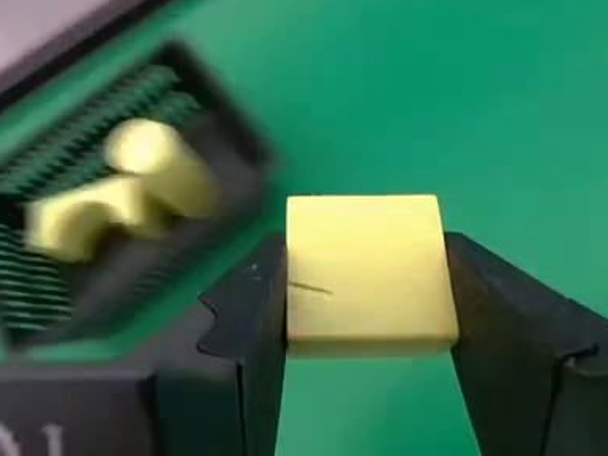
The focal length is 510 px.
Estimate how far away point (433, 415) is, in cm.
22.6
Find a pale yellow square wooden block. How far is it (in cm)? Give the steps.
Position in the image: (368, 291)
Edges: (370, 196), (373, 354)
Apparent size = √((373 − 370)² + (354 − 196)²) = 158 px
True size ≈ 3.1 cm
Depth = focal length × true size / apparent size = 510 × 3.1 / 158 = 10.0 cm
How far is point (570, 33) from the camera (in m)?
0.298
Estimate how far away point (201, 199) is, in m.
0.274
